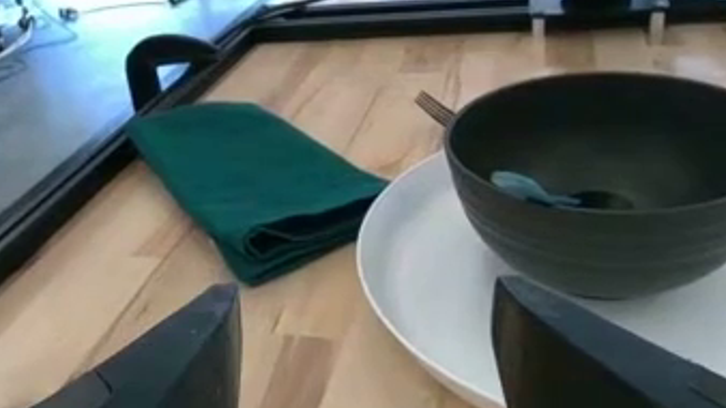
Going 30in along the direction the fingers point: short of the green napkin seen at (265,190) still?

nope

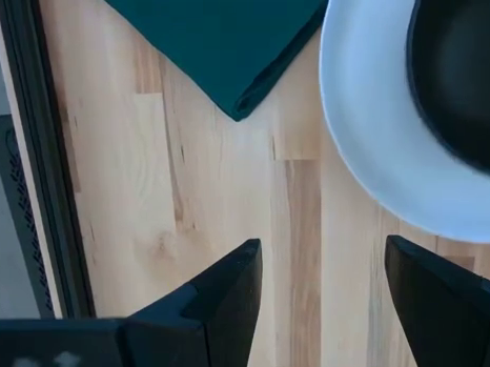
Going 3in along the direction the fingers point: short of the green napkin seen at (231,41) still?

yep

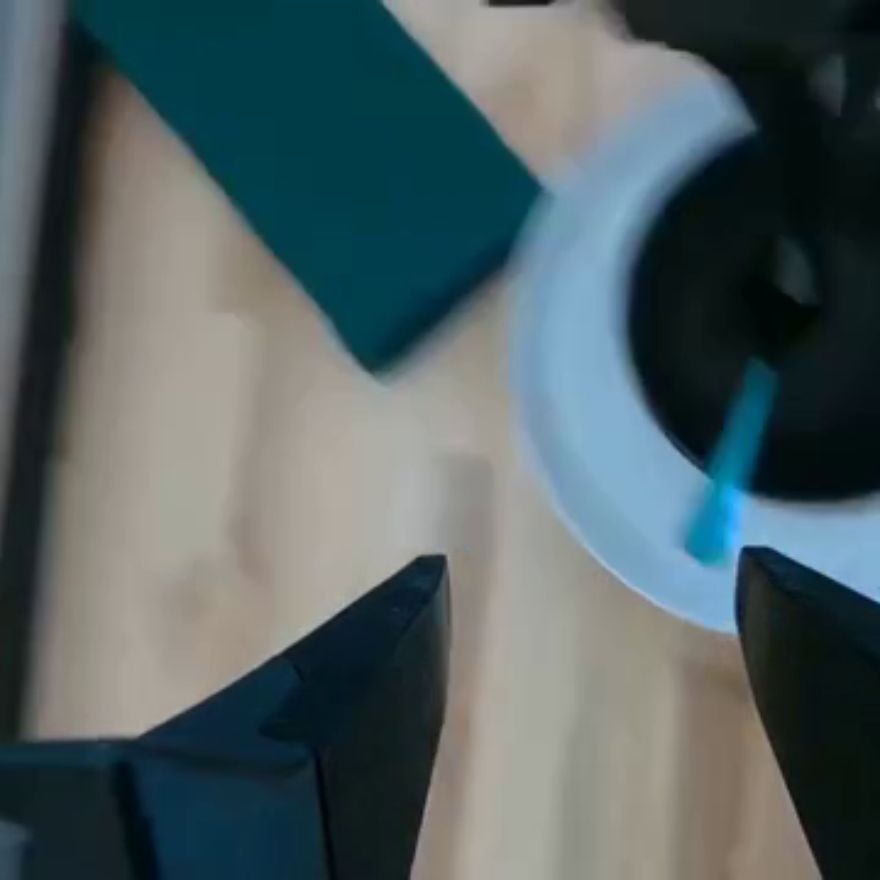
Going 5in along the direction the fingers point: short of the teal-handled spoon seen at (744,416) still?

yep

